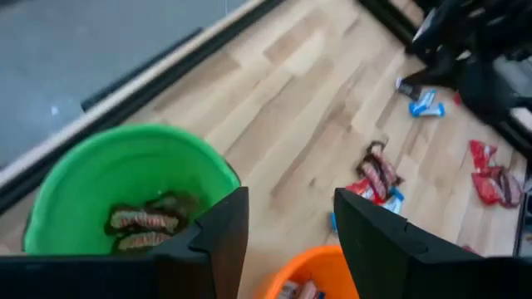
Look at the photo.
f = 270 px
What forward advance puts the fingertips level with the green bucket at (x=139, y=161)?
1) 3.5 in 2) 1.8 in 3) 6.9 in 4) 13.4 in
3)

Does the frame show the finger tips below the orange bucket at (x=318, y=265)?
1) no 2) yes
1)

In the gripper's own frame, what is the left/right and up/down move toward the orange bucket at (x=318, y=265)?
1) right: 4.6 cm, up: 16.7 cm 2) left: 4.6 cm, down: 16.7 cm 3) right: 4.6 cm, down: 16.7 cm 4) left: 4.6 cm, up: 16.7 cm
3)

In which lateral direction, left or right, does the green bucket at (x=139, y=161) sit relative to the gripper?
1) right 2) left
2)

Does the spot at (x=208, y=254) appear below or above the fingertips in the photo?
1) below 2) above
1)

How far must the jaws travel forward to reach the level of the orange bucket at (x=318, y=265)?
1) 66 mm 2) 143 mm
2)

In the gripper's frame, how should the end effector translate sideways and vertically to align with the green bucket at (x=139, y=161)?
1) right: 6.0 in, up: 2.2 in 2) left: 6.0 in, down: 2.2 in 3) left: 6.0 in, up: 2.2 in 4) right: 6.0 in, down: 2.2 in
2)

